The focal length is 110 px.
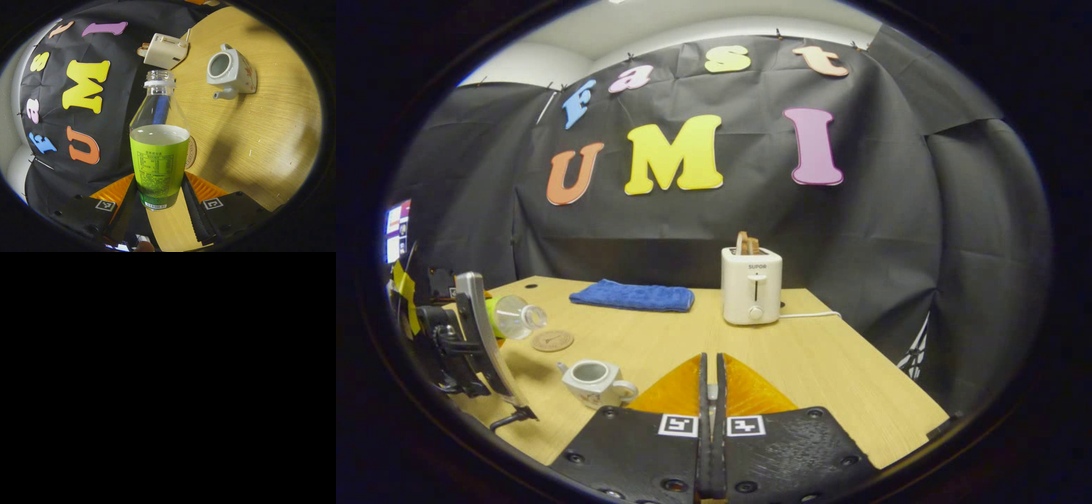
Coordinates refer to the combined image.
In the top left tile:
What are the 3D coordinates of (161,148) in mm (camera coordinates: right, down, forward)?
(-5, 20, 88)

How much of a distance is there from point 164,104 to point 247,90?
0.12 metres

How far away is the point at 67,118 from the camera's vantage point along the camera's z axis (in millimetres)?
473

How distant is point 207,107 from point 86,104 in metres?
0.58

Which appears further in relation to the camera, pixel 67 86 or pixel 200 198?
pixel 67 86

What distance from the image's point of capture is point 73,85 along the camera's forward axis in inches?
16.20

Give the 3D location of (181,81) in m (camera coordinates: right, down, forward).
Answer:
(0.051, -0.183, 0.374)

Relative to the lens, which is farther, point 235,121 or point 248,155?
point 235,121

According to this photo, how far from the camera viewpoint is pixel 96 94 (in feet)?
1.55

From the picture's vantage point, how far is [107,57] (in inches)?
16.48

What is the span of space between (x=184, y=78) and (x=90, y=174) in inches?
35.90

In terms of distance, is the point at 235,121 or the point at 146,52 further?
the point at 146,52

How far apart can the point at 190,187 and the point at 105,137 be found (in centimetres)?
60.3

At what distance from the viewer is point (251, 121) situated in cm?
13.1

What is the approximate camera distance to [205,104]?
238mm

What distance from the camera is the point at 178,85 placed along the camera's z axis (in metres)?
0.39

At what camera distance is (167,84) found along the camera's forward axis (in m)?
0.10
